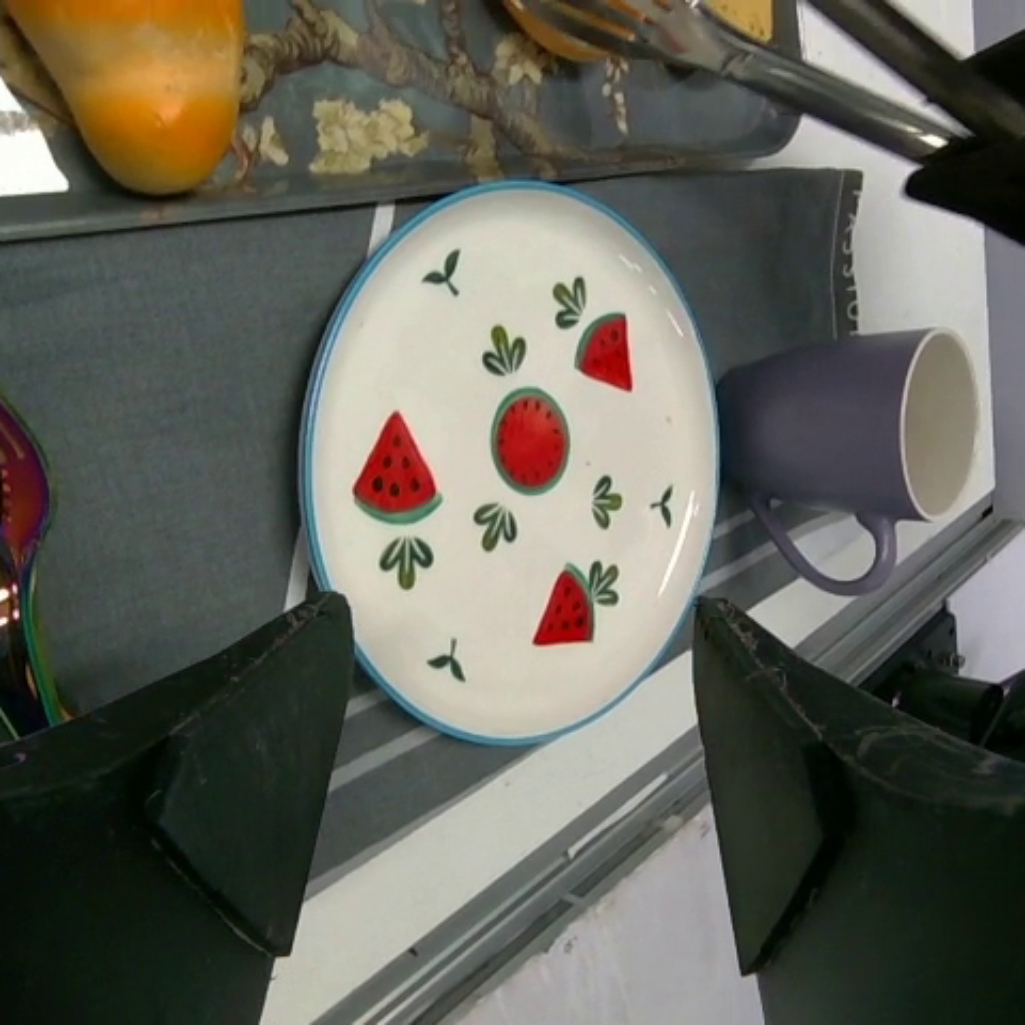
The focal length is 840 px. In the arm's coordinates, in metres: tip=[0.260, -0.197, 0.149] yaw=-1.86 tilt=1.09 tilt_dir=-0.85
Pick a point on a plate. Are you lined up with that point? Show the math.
Plate: at (513, 449)
Where the gripper would land if lowered vertically: (207, 564)
Gap right in the image ≈ 0.114 m
Gap up in the image ≈ 0.037 m
Image right, in the arm's axes = (cos(yaw), sin(yaw)) = (cos(-1.86), sin(-1.86)) = (-0.285, -0.958)
Image up, in the arm's axes = (-sin(yaw), cos(yaw)) = (0.958, -0.285)
Move = gap right · image right + gap up · image up = 0.114 · (-0.285, -0.958) + 0.037 · (0.958, -0.285) = (0.003, -0.120) m
New position = tip + move = (0.260, -0.197) + (0.003, -0.120) = (0.263, -0.317) m
Length of the move = √(0.003² + (-0.120)²) = 0.120 m
Lined up (within 0.02 m)? 0.120 ≥ 0.02, so no
